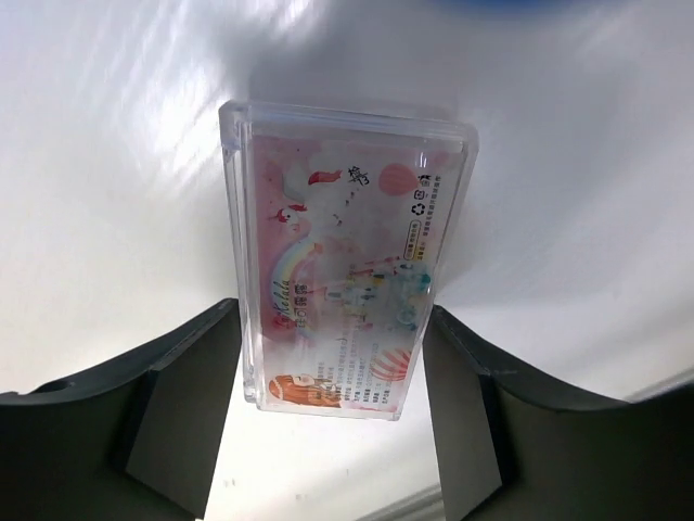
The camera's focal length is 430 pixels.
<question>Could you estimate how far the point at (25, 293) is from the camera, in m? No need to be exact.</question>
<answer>0.16</answer>
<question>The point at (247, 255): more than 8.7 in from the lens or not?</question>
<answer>no</answer>
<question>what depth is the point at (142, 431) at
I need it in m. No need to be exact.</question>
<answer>0.08</answer>
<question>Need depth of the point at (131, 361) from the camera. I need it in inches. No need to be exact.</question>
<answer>4</answer>
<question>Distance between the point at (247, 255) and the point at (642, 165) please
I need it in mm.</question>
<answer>117</answer>
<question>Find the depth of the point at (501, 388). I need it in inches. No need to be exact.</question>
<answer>3</answer>
